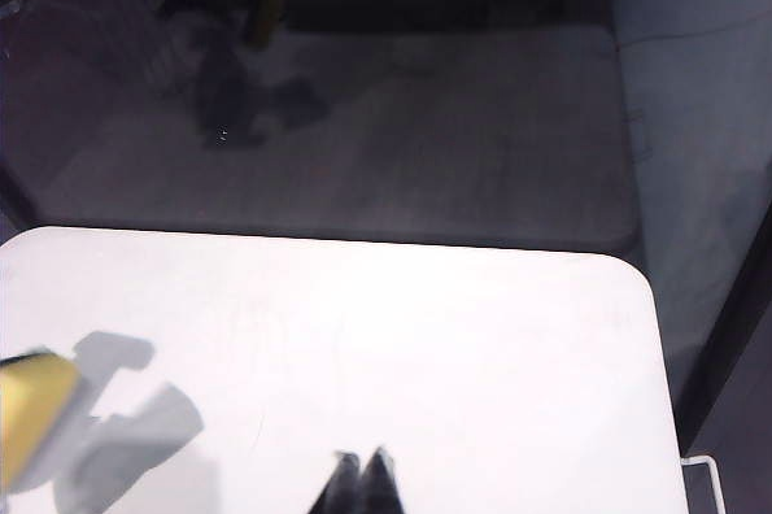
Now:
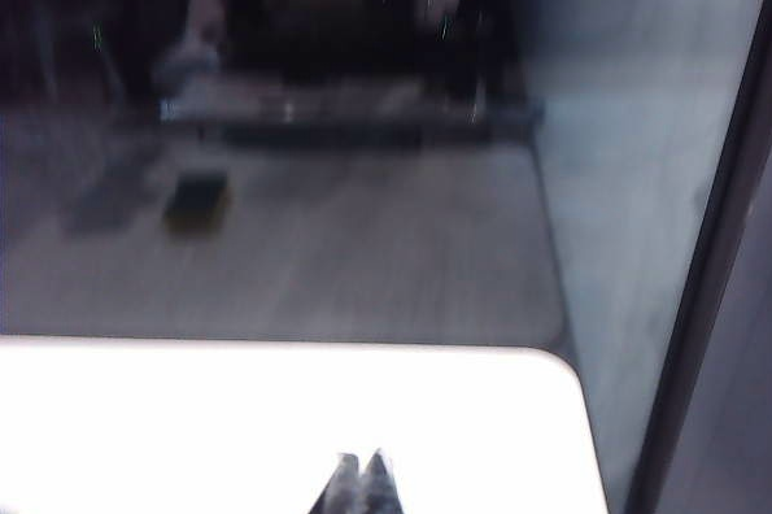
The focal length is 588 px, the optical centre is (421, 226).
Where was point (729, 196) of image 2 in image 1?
out of view
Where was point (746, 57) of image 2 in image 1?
out of view
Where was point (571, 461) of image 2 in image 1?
[637, 367]
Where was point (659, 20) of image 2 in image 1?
out of view
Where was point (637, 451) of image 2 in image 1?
[702, 349]
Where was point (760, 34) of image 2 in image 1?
out of view
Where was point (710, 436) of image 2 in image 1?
out of view
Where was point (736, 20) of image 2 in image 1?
out of view
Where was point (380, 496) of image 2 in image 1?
on the gripper
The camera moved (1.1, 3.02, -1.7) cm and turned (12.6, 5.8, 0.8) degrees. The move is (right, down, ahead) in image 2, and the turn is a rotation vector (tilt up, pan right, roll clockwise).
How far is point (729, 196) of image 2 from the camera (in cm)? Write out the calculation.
Same point in image 1: out of view, so can't triangulate
Depth ≈ 50.1 cm
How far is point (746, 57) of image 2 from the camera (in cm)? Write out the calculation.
Same point in image 1: out of view, so can't triangulate
Depth ≈ 45.8 cm
